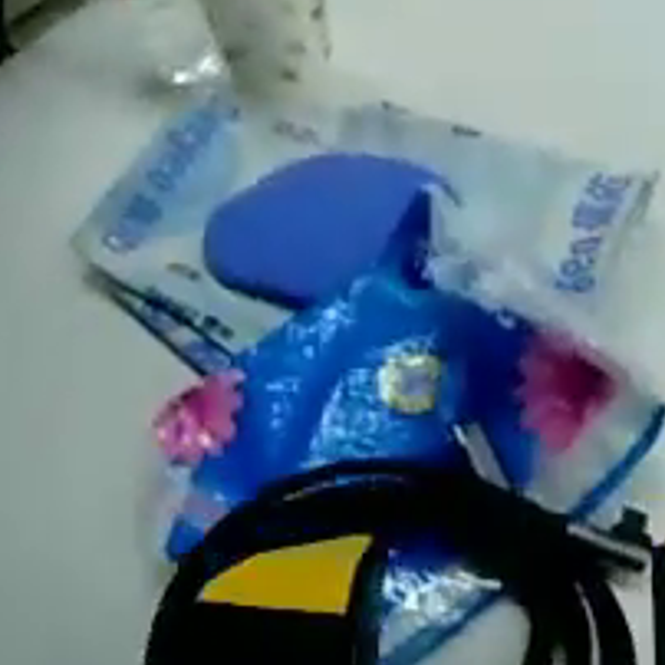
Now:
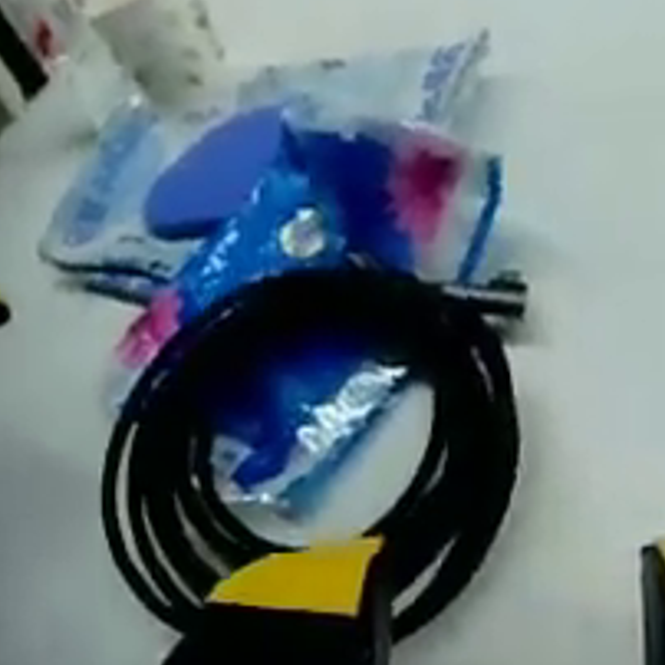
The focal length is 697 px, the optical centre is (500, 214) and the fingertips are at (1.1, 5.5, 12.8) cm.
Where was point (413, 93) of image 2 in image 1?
[560, 225]
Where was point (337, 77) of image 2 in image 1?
[468, 150]
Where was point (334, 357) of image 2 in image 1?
[422, 554]
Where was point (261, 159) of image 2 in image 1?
[366, 243]
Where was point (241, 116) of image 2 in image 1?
[343, 158]
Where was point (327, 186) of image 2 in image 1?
[456, 352]
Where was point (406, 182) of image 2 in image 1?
[545, 371]
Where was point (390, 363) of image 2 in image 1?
[483, 574]
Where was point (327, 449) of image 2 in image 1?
[404, 642]
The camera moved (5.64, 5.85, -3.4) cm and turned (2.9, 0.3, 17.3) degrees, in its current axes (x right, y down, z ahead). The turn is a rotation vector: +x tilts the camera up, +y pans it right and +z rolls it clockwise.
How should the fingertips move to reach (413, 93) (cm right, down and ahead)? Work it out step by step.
Match in image 1: (560, 225)
Lens distortion: small
Corrected for the turn = (560, 225) rotated by (-2.9, -0.3, -17.3) degrees = (562, 242)
Parallax in x = 562 - 413 = 149 px
Pixels from centre = 562 - 500 = 62 px
Depth = (focal length * move right - pixels from centre * move ahead) / parallax = (697 * 5.64 - 62 * (-3.4)) / 149 = (3931.08 - (-210.8)) / 149 = 4141.88 / 149 = 27.8 cm
Right of the camera = (x - centre x) * depth / focal length = (413 - 500) * 27.8 / 697 = -3.5 cm
Down from the camera = (y - centre y) * depth / focal length = (93 - 214) * 27.8 / 697 = -4.8 cm
Offset = (right, down, depth) - fingertips = (-3.5, -4.8, 27.8) - (1.1, 5.5, 12.8) = (-4.6, -10.3, 15.0) cm
If I closed now, would that point be between the fingertips? no
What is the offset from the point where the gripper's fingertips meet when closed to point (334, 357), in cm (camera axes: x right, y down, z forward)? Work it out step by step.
Match in image 1: (422, 554)
Lens distortion: too large to triangulate
Depth by eye ≈ 19.8 cm
Right of the camera ≈ -4.9 cm
Down from the camera ≈ 4.2 cm
Offset = (right, down, depth) - fingertips = (-4.9, 4.2, 19.8) - (1.1, 5.5, 12.8) = (-6.0, -1.3, 7.0) cm
If I closed now, would that point be between the fingertips? no
